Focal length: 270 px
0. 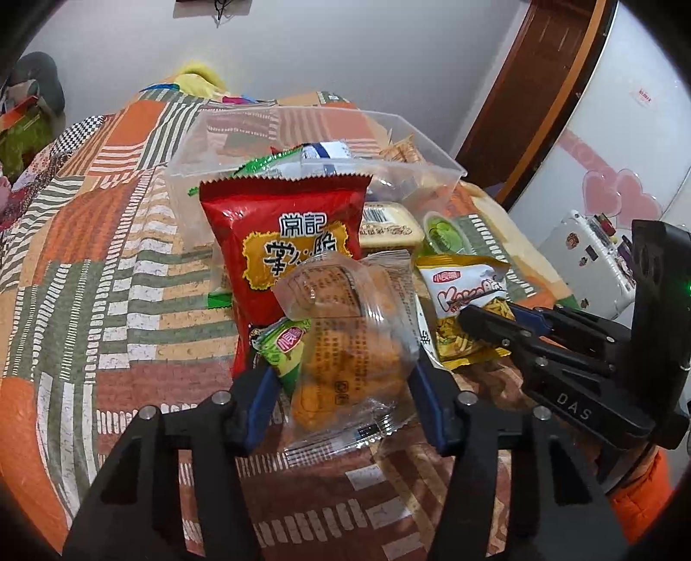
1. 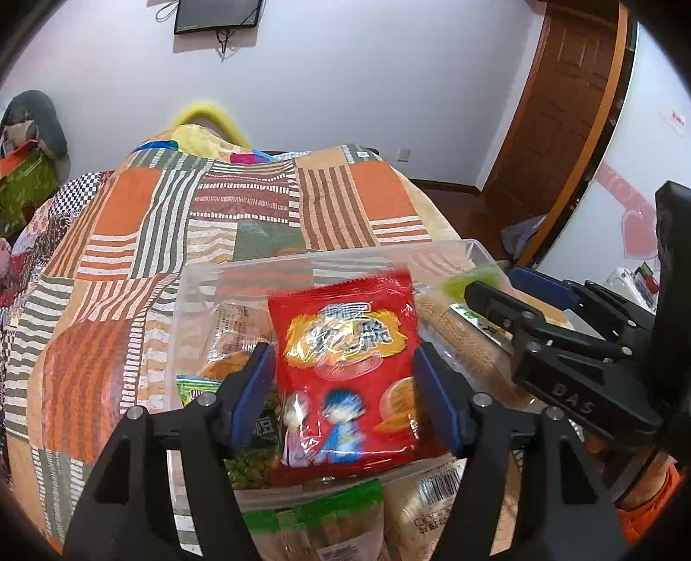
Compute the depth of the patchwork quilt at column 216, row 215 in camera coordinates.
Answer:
around 38.4cm
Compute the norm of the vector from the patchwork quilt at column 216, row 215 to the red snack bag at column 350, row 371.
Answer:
around 36.7cm
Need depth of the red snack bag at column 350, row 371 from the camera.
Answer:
around 12.1cm
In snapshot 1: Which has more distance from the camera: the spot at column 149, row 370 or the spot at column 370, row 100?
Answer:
the spot at column 370, row 100
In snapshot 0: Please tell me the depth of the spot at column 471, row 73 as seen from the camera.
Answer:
around 139.7cm
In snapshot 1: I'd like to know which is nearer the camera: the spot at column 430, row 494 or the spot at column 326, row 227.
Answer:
the spot at column 430, row 494
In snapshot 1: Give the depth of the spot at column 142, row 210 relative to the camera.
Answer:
around 36.3cm
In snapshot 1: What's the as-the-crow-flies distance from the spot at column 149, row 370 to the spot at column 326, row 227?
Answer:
around 34.5cm
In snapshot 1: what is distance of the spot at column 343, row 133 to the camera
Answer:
around 134.7cm
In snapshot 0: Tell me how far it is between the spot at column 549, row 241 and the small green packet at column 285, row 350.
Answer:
around 89.2cm
